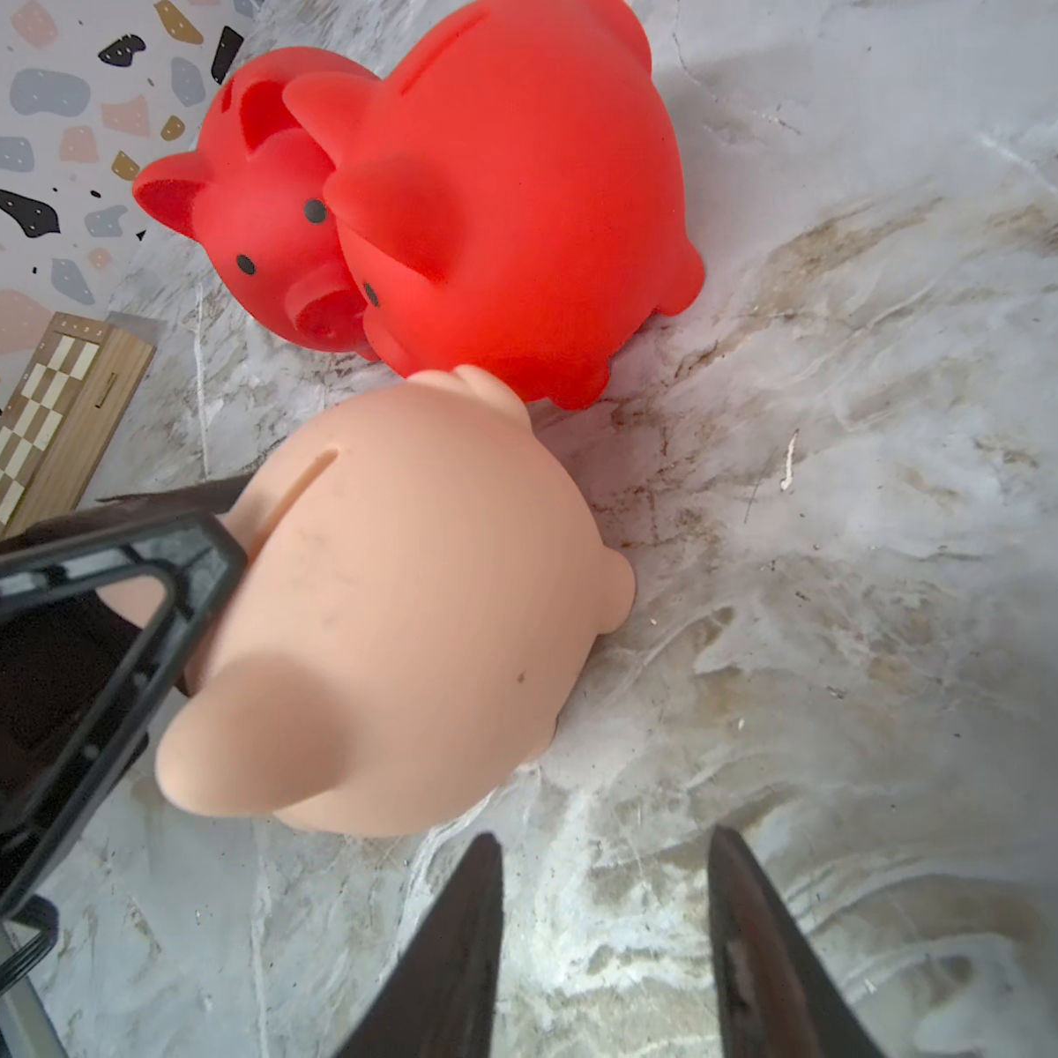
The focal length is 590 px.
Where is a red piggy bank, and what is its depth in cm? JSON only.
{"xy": [503, 189], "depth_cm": 16.0}
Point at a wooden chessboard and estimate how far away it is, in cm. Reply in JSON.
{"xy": [27, 482], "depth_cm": 40.2}
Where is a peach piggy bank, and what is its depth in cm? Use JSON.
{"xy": [433, 589], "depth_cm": 12.5}
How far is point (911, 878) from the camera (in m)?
0.143
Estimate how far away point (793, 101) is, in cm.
23.3
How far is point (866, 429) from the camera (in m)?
0.181
